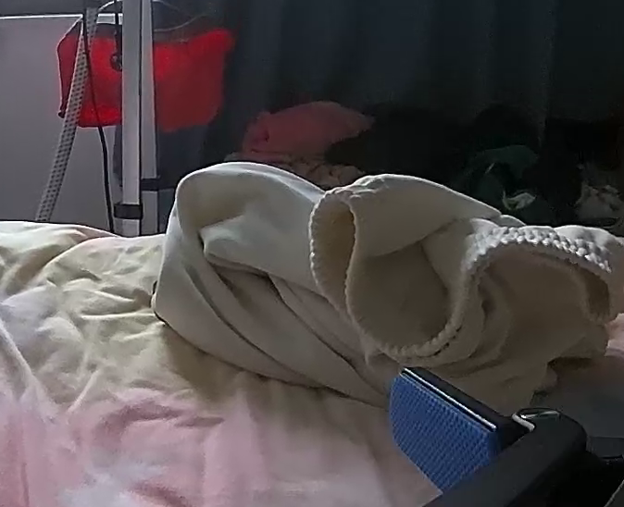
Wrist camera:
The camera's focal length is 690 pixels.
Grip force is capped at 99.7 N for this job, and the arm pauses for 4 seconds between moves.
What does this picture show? A crumpled cream-coloured cloth with a braided-looking edge lies on a pink and pale yellow bedspread, with a red item and dark fabric behind it and part of a gripper with a blue pad at the lower right.
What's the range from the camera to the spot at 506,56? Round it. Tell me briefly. Approximately 1.78 meters.
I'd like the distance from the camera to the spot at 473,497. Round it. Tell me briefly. Estimated at 0.08 meters.
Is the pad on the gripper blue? Yes, the gripper's pad is blue.
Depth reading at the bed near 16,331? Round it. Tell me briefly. 0.50 meters from the camera.
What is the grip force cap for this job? 99.7 N
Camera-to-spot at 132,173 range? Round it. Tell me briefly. 1.22 meters.
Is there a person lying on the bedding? No, nobody can be seen there.
